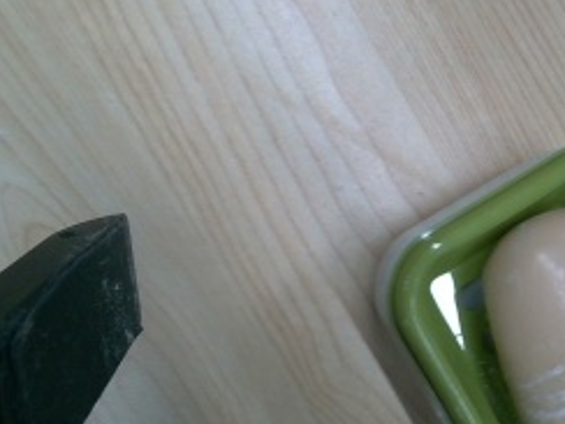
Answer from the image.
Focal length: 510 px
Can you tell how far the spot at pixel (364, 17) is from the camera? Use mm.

Close to 177 mm.

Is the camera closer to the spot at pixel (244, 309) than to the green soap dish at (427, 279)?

No.

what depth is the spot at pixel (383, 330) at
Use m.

Estimated at 0.176 m.

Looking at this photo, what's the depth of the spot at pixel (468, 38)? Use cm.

I'd estimate 17.9 cm.

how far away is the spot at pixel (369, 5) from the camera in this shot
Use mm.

Its depth is about 177 mm.

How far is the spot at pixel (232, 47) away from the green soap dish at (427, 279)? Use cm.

Somewhere around 10.2 cm.

